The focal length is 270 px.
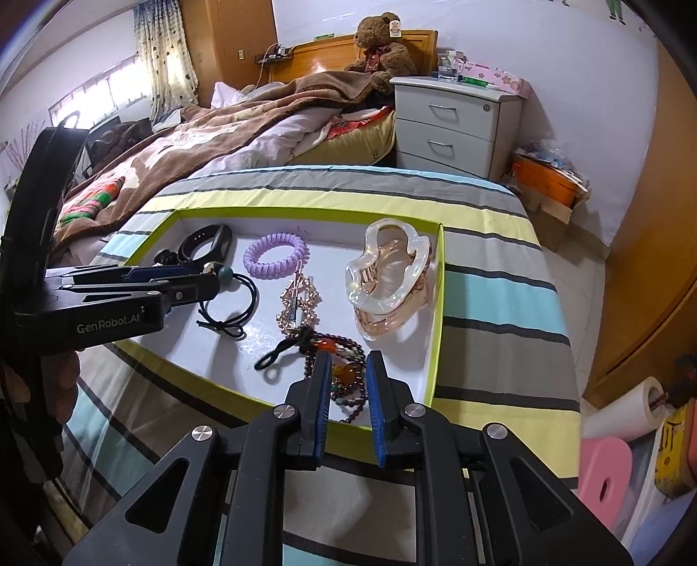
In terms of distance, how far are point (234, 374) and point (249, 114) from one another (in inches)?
47.49

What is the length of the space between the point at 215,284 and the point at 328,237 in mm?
101

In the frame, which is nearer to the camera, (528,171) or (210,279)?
(210,279)

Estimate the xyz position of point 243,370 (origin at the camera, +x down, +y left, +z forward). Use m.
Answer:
(0.050, 0.065, 0.156)

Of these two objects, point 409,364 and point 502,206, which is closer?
point 409,364

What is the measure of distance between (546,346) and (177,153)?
3.237 feet

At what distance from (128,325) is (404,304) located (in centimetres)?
14.2

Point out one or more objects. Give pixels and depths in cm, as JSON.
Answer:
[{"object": "beads", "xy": [343, 374], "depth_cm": 14.2}]

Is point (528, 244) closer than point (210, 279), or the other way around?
point (210, 279)

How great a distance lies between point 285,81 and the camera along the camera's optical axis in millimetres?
1555

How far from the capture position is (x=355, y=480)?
113 millimetres

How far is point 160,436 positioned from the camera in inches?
5.00

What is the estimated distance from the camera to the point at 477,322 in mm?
167

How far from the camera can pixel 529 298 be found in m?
0.174

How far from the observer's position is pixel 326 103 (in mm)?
783

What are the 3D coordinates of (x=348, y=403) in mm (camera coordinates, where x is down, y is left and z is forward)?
(61, -1, 138)

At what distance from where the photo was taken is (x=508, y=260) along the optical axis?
20.2cm

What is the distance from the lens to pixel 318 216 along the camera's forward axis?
0.705ft
